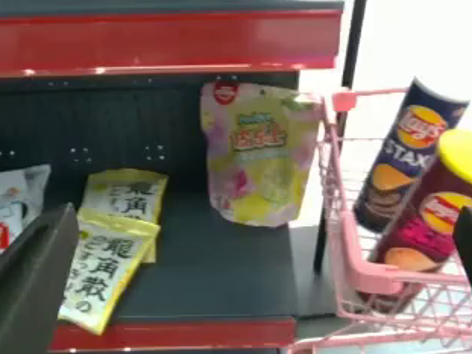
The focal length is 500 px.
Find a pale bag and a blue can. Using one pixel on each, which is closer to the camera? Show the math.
Pale bag: at (258, 155), depth ≈ 71.3 cm
Blue can: at (410, 140), depth ≈ 53.2 cm
Comparison: 53.2 < 71.3
Answer: blue can
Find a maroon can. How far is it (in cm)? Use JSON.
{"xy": [433, 208], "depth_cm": 44.4}
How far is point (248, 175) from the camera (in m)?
0.726
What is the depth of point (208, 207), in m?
0.800
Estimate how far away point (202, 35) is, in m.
0.355
